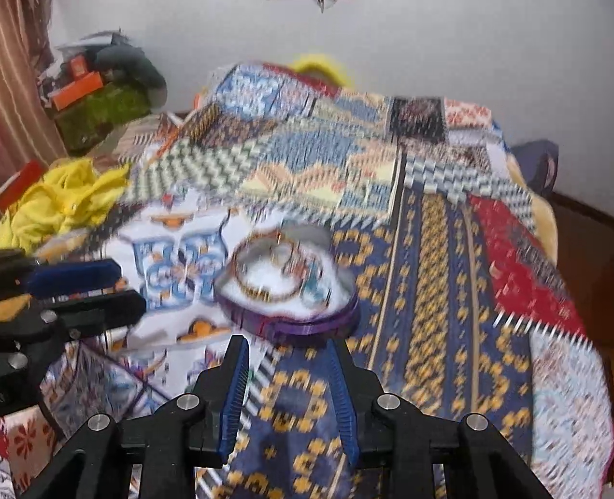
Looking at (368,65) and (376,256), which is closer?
(376,256)

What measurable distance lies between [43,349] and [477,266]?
11.32 inches

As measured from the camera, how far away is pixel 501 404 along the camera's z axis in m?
0.14

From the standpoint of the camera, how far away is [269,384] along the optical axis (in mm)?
175

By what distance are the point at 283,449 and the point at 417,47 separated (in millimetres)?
1454

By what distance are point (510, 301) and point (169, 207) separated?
1.073 ft

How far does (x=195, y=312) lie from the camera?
8.29 inches

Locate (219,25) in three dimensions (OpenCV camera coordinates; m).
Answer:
(-0.406, -1.141, 1.142)

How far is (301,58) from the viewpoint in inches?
48.16

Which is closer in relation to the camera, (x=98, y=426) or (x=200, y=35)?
(x=98, y=426)

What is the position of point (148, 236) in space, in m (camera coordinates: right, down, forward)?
(-0.147, -0.014, 0.250)

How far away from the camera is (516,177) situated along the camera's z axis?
0.50 metres

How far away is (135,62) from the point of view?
1.20 m

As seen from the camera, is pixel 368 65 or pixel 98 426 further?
pixel 368 65

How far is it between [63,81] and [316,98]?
145.3 centimetres

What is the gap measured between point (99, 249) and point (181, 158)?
0.980 feet

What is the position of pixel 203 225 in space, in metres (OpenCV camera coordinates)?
(-0.102, -0.025, 0.282)

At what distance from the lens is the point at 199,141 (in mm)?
506

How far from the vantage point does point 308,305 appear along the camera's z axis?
198 mm

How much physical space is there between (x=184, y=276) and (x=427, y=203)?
24.9 centimetres

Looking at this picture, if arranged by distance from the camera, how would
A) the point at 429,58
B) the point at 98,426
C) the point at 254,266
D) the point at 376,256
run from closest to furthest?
1. the point at 98,426
2. the point at 254,266
3. the point at 376,256
4. the point at 429,58

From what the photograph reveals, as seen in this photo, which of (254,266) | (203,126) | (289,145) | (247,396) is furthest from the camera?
(203,126)

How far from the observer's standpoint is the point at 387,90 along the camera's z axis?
1239mm
